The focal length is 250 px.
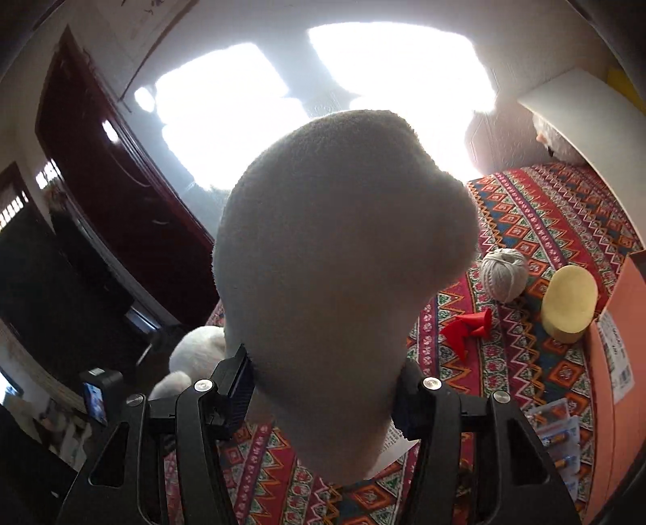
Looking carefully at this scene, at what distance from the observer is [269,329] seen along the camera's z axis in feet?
0.277

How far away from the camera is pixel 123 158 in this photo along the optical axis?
1003 mm

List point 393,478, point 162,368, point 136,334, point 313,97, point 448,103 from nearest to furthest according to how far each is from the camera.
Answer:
point 393,478 < point 448,103 < point 313,97 < point 162,368 < point 136,334

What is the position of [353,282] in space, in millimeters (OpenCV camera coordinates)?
(11, 3, 75)

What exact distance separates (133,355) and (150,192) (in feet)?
5.144

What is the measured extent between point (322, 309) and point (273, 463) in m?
0.305

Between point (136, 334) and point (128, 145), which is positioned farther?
point (136, 334)

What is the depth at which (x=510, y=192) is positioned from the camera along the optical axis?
1.237 feet

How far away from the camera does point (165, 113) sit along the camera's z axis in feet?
1.906

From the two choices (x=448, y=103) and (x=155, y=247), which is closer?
(x=448, y=103)

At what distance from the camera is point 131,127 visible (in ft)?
2.039

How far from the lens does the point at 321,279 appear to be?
0.248 ft

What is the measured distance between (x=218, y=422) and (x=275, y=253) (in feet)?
0.192

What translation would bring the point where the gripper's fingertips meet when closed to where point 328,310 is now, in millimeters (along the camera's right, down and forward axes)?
(2, -25, -52)

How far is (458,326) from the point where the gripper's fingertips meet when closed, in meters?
0.215

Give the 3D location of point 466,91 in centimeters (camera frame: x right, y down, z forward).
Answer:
(35.1, -43.1, 38.7)

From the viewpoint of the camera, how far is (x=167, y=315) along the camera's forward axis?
1.660 meters

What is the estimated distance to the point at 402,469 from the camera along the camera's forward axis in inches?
7.28

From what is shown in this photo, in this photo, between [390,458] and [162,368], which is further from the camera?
[162,368]

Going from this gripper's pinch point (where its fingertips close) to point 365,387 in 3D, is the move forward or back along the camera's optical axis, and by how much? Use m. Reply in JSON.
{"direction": "back", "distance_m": 0.046}

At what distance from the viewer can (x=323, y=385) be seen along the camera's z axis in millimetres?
84

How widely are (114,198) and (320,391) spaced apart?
176.8 centimetres

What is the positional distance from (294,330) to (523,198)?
519 mm

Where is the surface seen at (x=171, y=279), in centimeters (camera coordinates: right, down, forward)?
(-98.2, 3.3, 147.0)

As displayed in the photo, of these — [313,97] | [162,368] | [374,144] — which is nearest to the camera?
[374,144]

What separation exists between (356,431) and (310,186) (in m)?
0.094

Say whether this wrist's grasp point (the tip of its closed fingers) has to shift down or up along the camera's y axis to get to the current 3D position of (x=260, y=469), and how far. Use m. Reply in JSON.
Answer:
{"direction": "down", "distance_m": 0.230}
